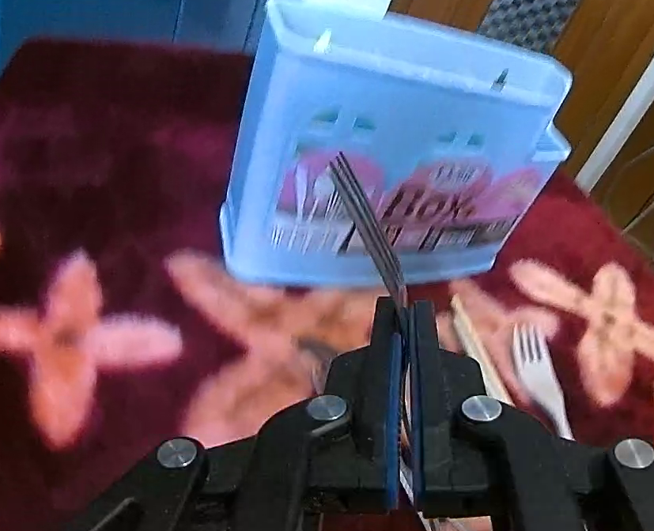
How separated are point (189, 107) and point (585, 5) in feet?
4.632

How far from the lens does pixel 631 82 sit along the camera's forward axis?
1.290 metres

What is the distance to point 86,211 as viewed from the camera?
0.262 meters

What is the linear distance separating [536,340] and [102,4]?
74.0cm

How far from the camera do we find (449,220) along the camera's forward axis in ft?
0.890

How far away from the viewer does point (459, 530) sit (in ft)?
0.623

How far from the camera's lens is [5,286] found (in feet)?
0.684

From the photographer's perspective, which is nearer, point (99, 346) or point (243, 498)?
point (243, 498)

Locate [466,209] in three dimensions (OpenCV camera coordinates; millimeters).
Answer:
(79, -32, 267)

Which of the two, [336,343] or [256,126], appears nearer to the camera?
[256,126]

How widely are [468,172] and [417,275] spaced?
8.5 centimetres

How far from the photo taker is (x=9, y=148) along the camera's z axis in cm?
27.3

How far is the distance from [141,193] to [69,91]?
0.136m

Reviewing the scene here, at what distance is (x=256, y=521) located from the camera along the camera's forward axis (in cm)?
6.0

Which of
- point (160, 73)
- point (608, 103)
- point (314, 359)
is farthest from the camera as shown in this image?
point (608, 103)

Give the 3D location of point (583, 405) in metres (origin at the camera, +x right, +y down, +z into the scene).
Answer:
(0.148, 0.090, 0.254)

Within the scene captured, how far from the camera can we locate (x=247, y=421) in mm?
207
